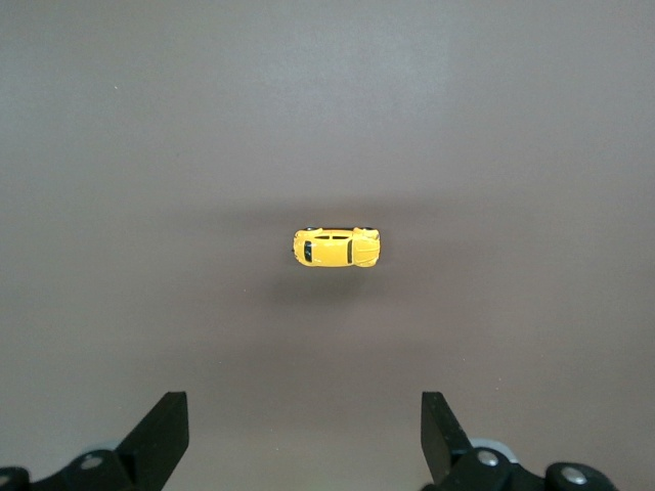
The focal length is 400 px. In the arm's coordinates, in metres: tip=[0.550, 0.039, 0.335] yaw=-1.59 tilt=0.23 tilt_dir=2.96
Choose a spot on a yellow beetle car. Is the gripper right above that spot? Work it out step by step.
Yellow beetle car: pixel (323, 248)
Going straight down, the gripper lands at: (332, 213)
Gap right in the image ≈ -0.009 m
Gap up in the image ≈ -0.032 m
Image right, in the arm's axes = (cos(yaw), sin(yaw)) = (cos(-1.59), sin(-1.59)) = (-0.019, -1.000)
Image up, in the arm's axes = (-sin(yaw), cos(yaw)) = (1.000, -0.019)
Move = gap right × image right + gap up × image up = -0.009 × (-0.019, -1.000) + (-0.032) × (1.000, -0.019) = (-0.032, 0.010) m
New position = tip + move = (0.550, 0.039) + (-0.032, 0.010) = (0.518, 0.049) m
Length of the move = √((-0.032)² + 0.010²) = 0.034 m
Lined up (within 0.02 m)? 0.034 ≥ 0.02, so no
